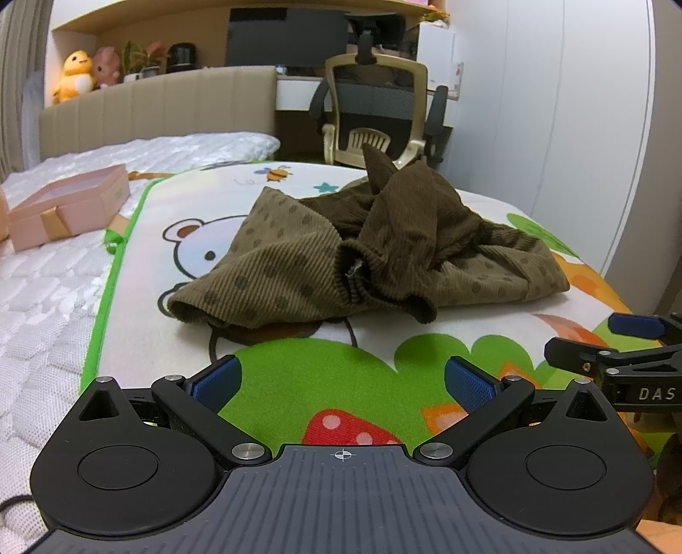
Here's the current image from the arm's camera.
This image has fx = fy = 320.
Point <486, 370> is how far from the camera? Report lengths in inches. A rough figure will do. about 9 in
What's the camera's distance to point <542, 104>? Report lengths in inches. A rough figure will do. about 33 in
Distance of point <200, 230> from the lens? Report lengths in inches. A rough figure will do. about 15 in
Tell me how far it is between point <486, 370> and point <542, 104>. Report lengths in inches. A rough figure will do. about 43 in
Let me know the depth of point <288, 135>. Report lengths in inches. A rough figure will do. about 63 in
